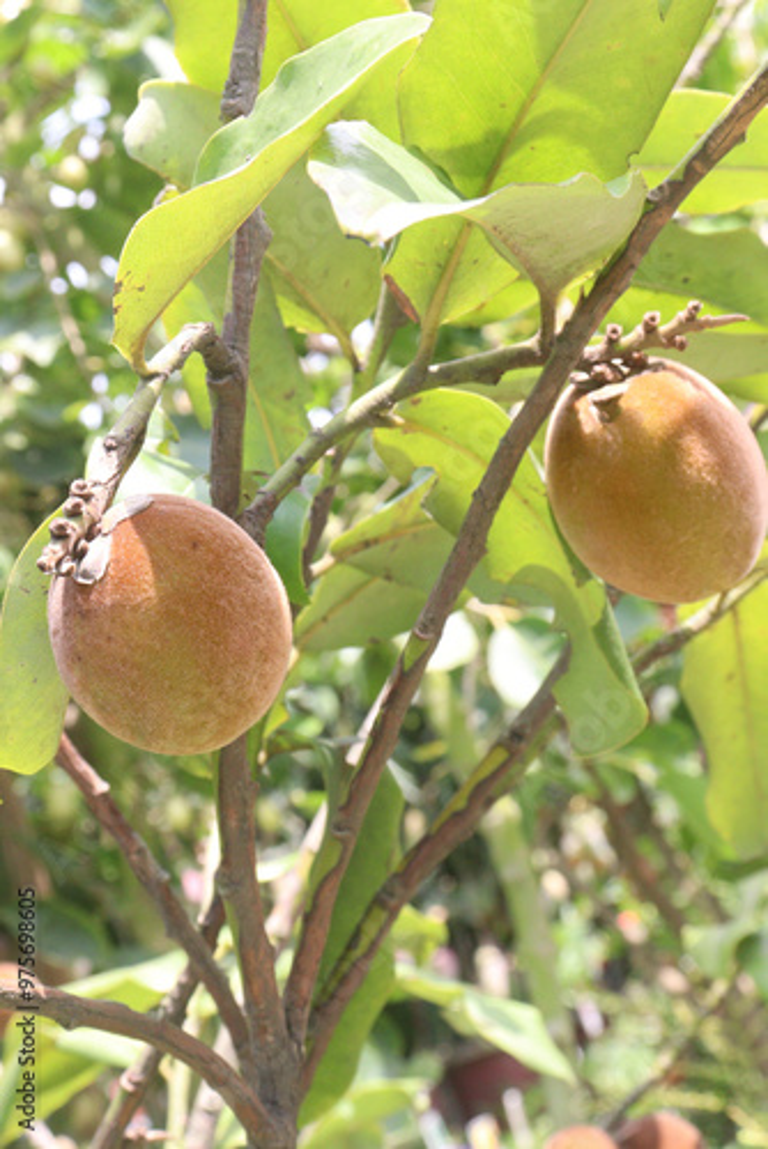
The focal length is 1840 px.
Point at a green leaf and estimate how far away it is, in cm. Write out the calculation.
Pixel: (523, 557)
Endpoints: (421, 396), (633, 736)
Apparent span = sqrt((633 - 421)**2 + (736 - 396)**2) = 401 px
Actual span ~ 13.7 cm
Distance = focal length * actual span / apparent span = 1840 * 13.7 / 401 = 62.9 cm
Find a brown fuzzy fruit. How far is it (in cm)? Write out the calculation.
Pixel: (173, 628)
Endpoints: (173, 495), (173, 752)
Apparent span = 752 - 495 = 257 px
Actual span ~ 7.2 cm
Distance = focal length * actual span / apparent span = 1840 * 7.2 / 257 = 51.5 cm
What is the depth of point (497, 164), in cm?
56.1
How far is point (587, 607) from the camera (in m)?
0.624
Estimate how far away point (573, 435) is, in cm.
59.7
